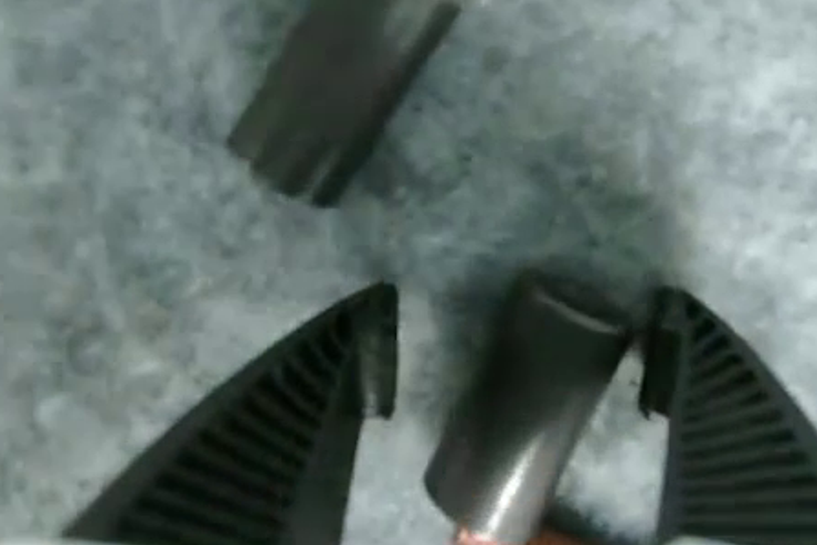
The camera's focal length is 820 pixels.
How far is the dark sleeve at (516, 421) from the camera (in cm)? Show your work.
True span: about 3.5 cm
Edge pixels: (461, 530), (582, 295)
Apparent span = sqrt((582 - 461)^2 + (530 - 295)^2) = 264 px
Distance from the camera = focal length * true span / apparent span = 820 * 3.5 / 264 = 10.9 cm
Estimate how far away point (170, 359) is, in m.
0.124
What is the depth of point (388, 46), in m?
0.104
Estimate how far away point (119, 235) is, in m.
0.122
